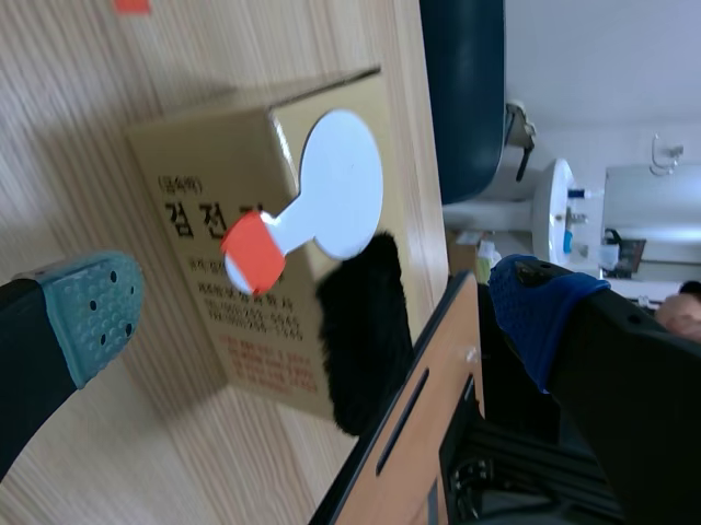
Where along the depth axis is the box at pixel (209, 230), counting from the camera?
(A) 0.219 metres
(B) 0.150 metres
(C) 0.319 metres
(A) 0.219 metres
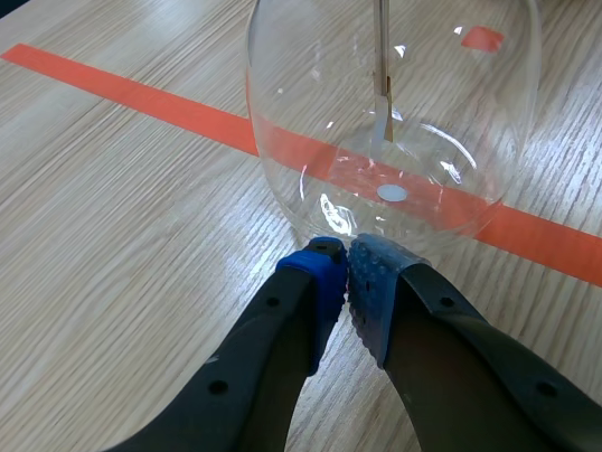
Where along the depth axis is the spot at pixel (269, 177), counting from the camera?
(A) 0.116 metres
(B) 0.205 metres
(B) 0.205 metres
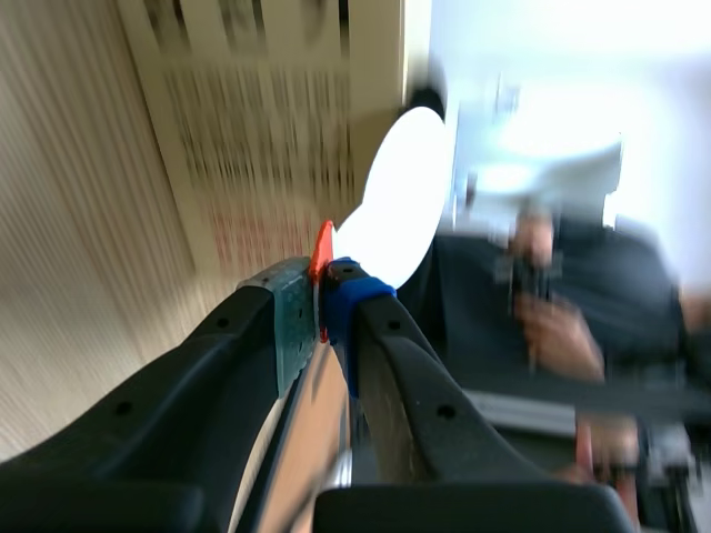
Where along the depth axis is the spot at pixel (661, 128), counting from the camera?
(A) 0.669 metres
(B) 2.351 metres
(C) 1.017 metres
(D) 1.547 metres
(B) 2.351 metres
